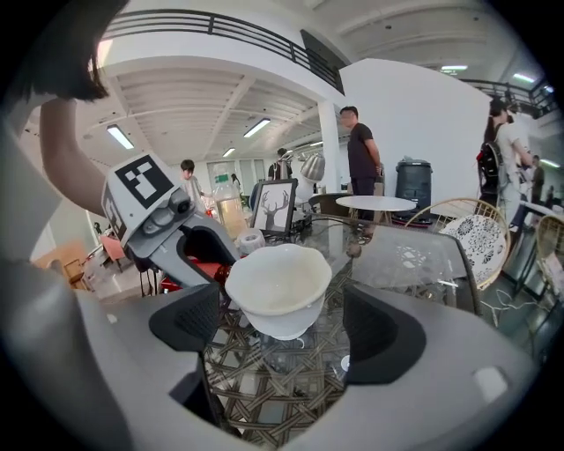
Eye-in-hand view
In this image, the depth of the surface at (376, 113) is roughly 6 feet.
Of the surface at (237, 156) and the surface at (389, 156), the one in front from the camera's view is the surface at (389, 156).
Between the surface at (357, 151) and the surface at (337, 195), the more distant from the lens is the surface at (357, 151).
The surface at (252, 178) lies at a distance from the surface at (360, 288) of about 18 feet.
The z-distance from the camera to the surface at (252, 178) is 17 feet.
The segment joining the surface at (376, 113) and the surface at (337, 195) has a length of 9 feet.
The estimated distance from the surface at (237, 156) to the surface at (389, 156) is 16 feet.
